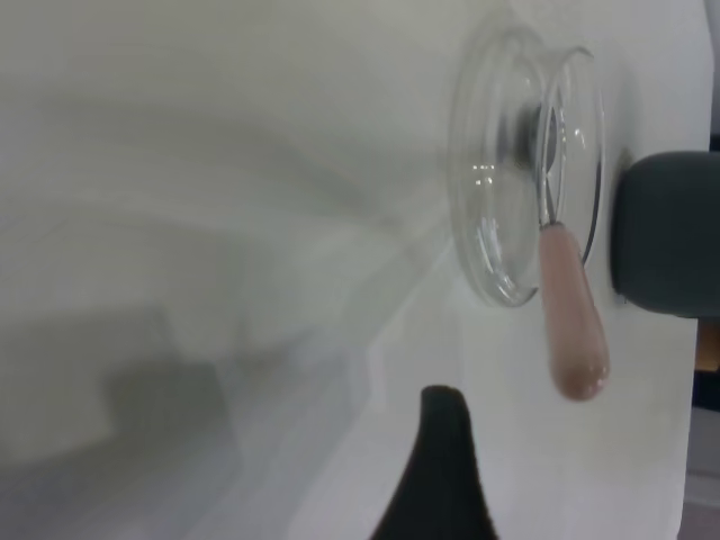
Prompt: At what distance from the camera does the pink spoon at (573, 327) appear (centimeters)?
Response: around 14.5 centimeters

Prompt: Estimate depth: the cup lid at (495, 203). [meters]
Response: around 0.229 meters

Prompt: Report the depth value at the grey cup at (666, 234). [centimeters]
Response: around 36.0 centimeters

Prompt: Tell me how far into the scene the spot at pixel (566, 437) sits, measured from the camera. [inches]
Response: around 12.9 inches

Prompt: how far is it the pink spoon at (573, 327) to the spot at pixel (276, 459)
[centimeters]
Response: around 6.7 centimeters

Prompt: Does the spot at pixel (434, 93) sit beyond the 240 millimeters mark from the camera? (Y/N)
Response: N

